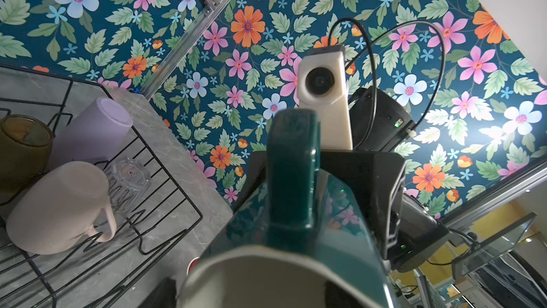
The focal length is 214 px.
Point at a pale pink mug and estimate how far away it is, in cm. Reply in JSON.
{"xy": [56, 208], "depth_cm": 25.0}
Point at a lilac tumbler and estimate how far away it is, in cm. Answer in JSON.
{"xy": [97, 128], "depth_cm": 33.3}
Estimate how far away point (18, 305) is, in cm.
25.2
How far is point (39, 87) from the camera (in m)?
0.46
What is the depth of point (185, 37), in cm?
76.7
